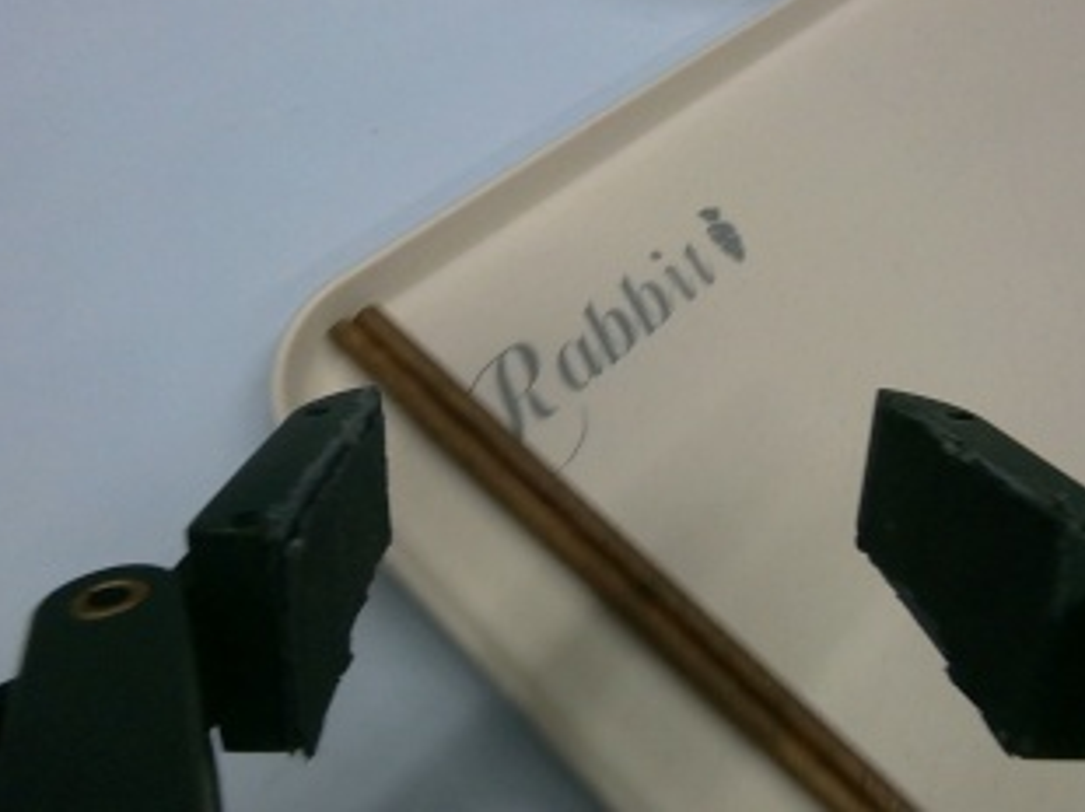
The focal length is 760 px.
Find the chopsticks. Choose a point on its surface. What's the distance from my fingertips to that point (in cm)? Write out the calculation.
Where the fingertips would meet: pixel (625, 442), depth ≈ 11.4 cm
Chopsticks: pixel (589, 544), depth ≈ 16.6 cm
Ahead = object depth - fingertip depth = 16.6 - 11.4 = 5.2 cm
Right of the fingertips ≈ -0.3 cm
Down from the fingertips ≈ 2.6 cm
Straight-line distance = √(ahead² + right² + down²) = √(5.2² + (-0.3)² + 2.6²) = 5.8 cm
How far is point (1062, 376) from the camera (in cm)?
19.8
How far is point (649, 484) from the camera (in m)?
0.175
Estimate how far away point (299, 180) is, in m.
0.220
